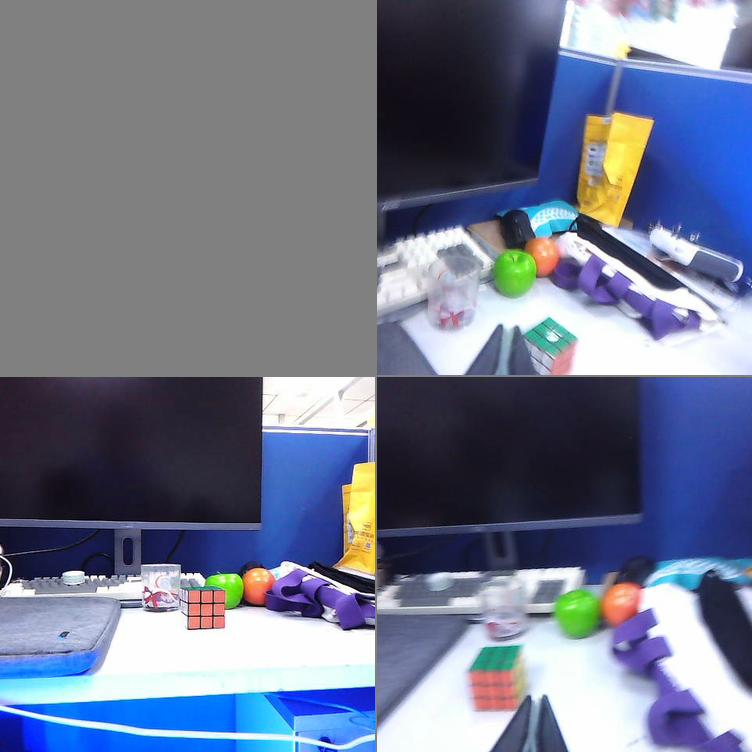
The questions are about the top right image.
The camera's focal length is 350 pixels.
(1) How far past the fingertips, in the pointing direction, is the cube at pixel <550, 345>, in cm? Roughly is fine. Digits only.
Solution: 24
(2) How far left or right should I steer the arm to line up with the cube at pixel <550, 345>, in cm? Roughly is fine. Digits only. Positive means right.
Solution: +2
